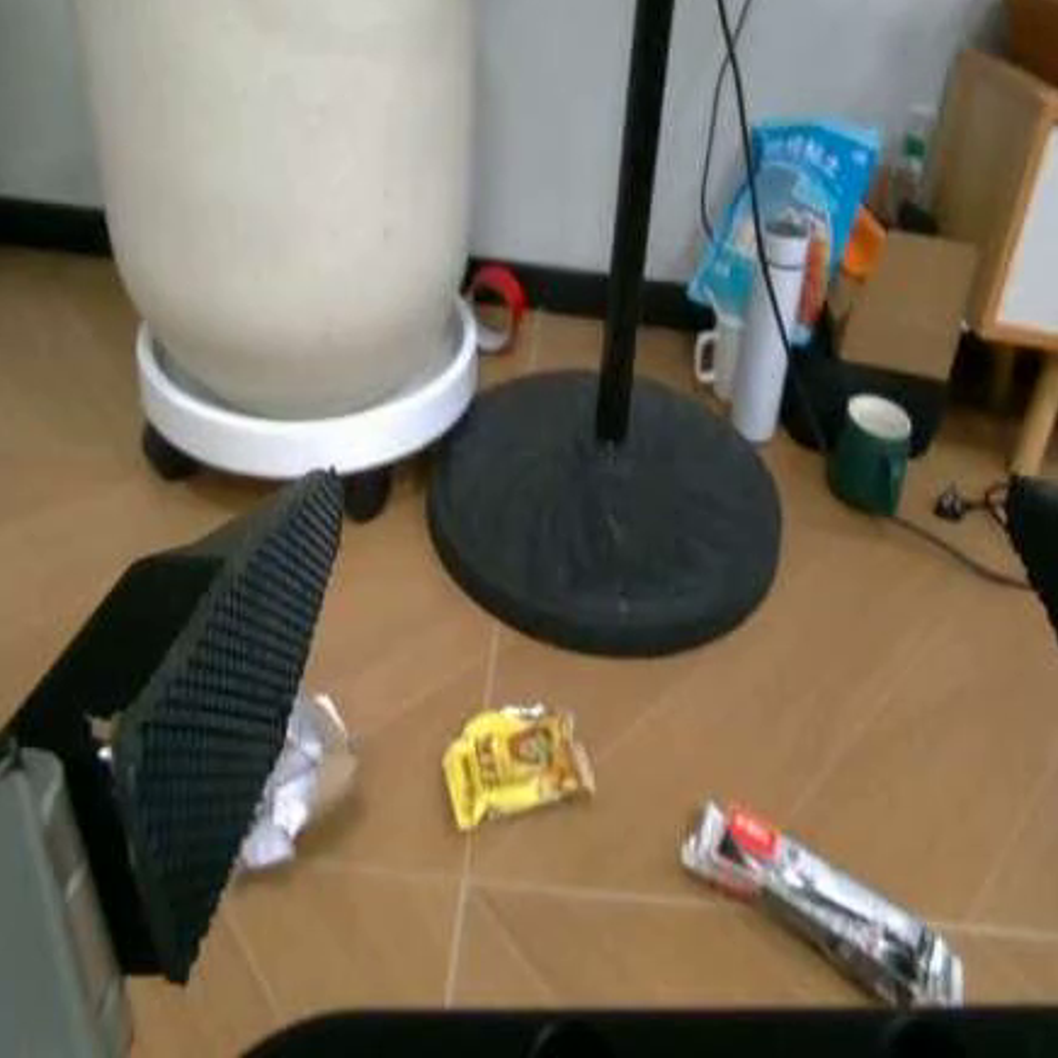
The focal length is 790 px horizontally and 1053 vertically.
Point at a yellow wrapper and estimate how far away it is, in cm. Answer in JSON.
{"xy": [515, 760], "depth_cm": 69.4}
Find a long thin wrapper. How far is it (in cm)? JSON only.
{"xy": [821, 908], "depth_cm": 60.6}
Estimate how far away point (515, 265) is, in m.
1.310
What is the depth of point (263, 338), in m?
0.779
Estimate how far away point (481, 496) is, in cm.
88.3
